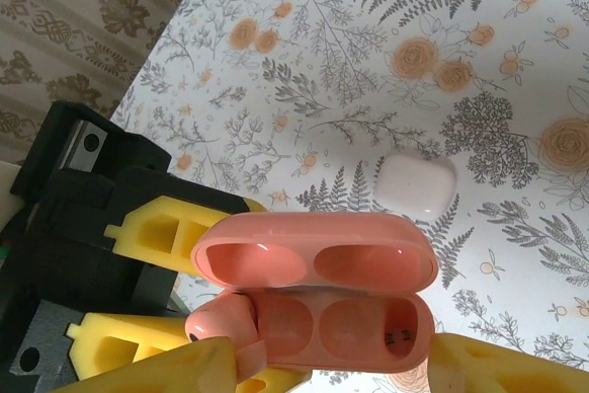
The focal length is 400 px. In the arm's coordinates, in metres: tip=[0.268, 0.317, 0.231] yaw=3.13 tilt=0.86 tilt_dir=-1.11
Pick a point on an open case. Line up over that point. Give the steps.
Open case: pixel (324, 304)
Spot straight below the gripper: (347, 350)
Error right in the picture ≈ -0.005 m
Error up in the picture ≈ 0.011 m
Picture right, in the arm's axes = (cos(yaw), sin(yaw)) = (cos(3.13), sin(3.13)) = (-1.000, 0.012)
Picture up, in the arm's axes = (-sin(yaw), cos(yaw)) = (-0.012, -1.000)
Move = error right × picture right + error up × picture up = -0.005 × (-1.000, 0.012) + 0.011 × (-0.012, -1.000) = (0.005, -0.011) m
Goal = tip + move = (0.268, 0.317) + (0.005, -0.011) = (0.273, 0.306) m
Distance to move = √(0.005² + (-0.011)²) = 0.012 m
Lined up before the move (within 0.02 m)? 0.012 < 0.02, so yes
